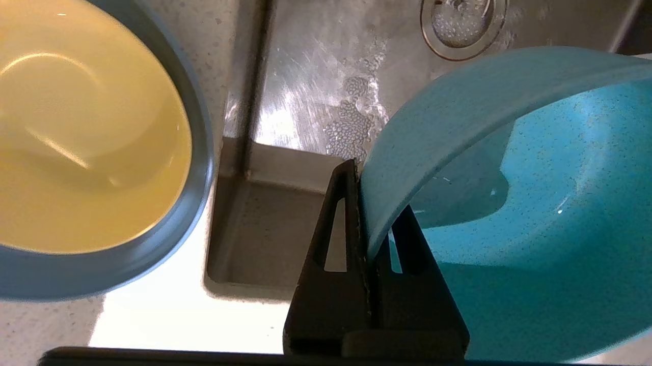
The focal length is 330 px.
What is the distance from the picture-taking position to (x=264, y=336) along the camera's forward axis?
0.898ft

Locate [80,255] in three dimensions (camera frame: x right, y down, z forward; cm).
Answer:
(-14.9, 4.2, 19.8)

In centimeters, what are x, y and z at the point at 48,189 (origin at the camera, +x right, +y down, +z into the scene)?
(-14.4, 0.1, 16.9)

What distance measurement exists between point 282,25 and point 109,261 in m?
0.304

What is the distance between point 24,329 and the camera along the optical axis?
0.227 metres

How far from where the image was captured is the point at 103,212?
17.5 cm

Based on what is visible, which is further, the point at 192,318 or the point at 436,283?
the point at 192,318

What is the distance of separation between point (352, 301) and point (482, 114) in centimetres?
5.2

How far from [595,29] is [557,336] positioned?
19.60 inches

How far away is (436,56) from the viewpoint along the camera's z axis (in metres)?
0.424

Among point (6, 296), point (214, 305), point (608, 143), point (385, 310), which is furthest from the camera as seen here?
point (214, 305)

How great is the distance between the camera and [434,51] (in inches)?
16.54

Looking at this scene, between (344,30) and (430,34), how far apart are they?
111 mm

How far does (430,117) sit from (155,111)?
15.3 cm

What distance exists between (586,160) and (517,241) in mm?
44

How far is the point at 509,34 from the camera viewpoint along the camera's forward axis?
0.427m

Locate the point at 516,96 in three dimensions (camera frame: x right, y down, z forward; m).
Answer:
(0.042, -0.020, 0.072)

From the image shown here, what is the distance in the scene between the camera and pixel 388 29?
0.400 metres

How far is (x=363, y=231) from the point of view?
0.095m

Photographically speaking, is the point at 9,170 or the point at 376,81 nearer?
the point at 9,170

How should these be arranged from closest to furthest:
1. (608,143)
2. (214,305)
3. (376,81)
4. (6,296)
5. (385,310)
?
(385,310)
(608,143)
(6,296)
(214,305)
(376,81)

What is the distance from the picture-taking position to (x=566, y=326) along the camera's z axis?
0.128 metres

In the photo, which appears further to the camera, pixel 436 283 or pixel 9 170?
pixel 9 170
